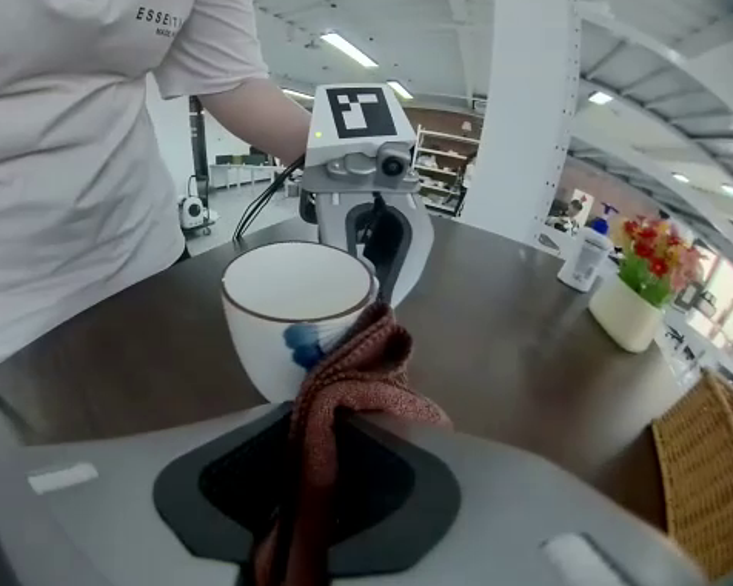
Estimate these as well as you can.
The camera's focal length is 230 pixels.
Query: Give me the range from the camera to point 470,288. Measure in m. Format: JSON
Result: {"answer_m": 0.329}
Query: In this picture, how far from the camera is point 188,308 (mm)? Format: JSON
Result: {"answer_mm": 199}
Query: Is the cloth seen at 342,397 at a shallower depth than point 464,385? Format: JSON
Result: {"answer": true}
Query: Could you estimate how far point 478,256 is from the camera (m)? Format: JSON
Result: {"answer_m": 0.443}
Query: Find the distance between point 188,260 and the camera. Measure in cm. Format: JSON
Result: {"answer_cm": 27.6}
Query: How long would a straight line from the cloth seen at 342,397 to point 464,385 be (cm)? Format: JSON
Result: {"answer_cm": 13.9}
